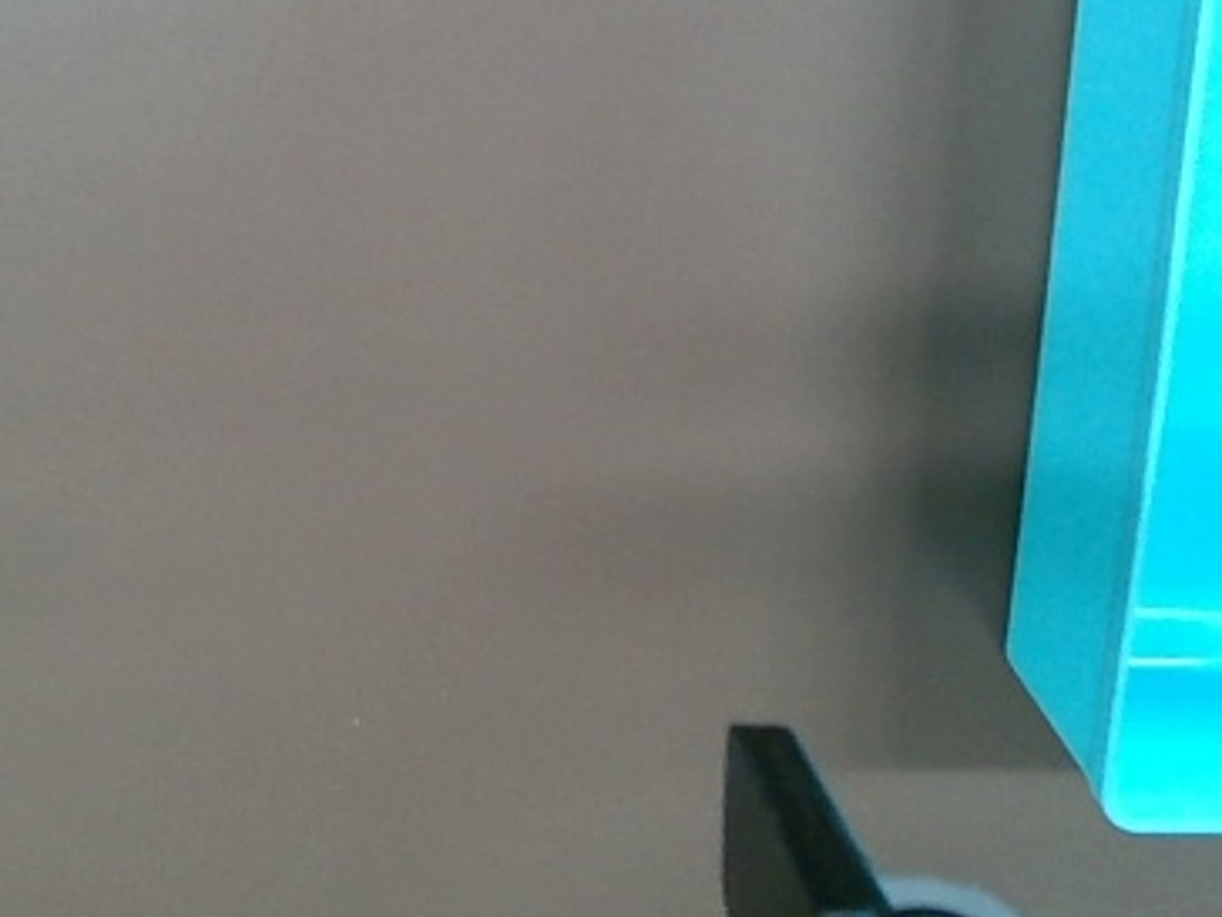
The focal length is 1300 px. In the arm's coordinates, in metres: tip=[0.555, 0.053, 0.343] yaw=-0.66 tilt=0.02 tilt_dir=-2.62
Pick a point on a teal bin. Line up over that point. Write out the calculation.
Teal bin: at (1089, 344)
Spot straight below the gripper: (413, 310)
Gap right in the picture ≈ 0.247 m
Gap up in the picture ≈ -0.010 m
Picture right, in the arm's axes = (cos(yaw), sin(yaw)) = (cos(-0.66), sin(-0.66)) = (0.790, -0.613)
Picture up, in the arm's axes = (-sin(yaw), cos(yaw)) = (0.613, 0.790)
Move = gap right · picture right + gap up · picture up = 0.247 · (0.790, -0.613) + (-0.010) · (0.613, 0.790) = (0.189, -0.159) m
Goal = tip + move = (0.555, 0.053) + (0.189, -0.159) = (0.744, -0.106) m
Length of the move = √(0.189² + (-0.159)²) = 0.247 m
Lined up to begin with (within 0.02 m)? 0.247 ≥ 0.02, so no
